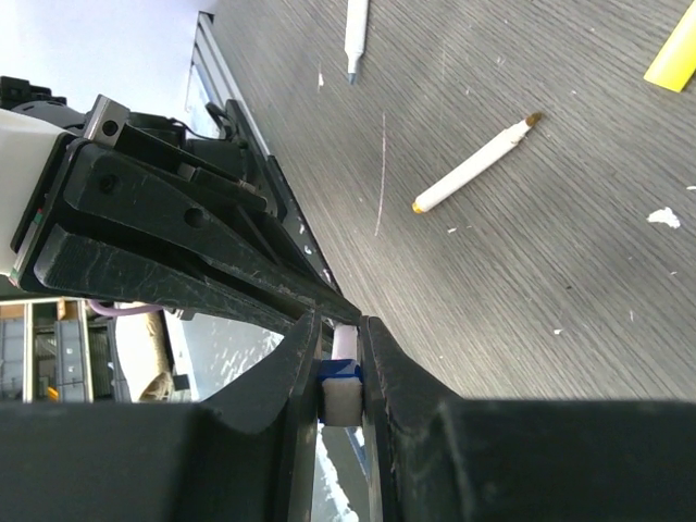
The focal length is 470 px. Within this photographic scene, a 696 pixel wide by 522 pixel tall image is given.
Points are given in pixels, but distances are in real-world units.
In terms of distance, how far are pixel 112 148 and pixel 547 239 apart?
0.589 feet

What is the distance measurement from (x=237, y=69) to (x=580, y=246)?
46.7 cm

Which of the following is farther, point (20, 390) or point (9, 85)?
point (20, 390)

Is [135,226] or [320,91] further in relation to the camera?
[320,91]

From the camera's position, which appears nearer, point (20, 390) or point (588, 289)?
point (588, 289)

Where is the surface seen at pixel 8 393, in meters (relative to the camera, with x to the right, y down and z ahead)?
(-2.581, 1.005, 3.527)

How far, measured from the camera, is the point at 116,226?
17.6 centimetres

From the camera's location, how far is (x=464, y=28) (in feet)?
0.788

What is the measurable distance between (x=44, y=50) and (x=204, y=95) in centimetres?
21.0

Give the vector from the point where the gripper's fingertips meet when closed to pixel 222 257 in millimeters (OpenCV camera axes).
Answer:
(-47, -21, 37)

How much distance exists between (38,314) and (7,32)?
4.216m

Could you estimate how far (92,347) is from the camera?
4.023 m

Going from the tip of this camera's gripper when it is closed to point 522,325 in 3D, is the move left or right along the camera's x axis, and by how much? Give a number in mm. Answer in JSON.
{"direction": "right", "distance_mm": 83}

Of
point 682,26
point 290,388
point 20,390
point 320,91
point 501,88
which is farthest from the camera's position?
point 20,390

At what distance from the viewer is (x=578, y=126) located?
190mm

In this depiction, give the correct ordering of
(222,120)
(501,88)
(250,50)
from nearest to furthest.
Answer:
(501,88)
(250,50)
(222,120)

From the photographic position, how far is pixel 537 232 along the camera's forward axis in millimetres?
208

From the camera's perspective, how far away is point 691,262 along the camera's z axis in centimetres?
15.7

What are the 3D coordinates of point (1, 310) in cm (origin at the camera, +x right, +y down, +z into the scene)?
(-290.1, 41.6, 390.0)

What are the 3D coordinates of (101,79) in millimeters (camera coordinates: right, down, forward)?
(-353, -260, 673)

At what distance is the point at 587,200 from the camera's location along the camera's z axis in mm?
188

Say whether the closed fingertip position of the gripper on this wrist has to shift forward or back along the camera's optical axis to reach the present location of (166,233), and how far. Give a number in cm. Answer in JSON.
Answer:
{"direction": "forward", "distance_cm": 2.8}

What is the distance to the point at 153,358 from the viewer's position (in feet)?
3.445

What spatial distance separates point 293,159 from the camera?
42.4 centimetres

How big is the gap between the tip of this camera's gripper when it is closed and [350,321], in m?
0.050

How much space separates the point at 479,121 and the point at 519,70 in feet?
0.100

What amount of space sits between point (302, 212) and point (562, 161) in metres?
0.250
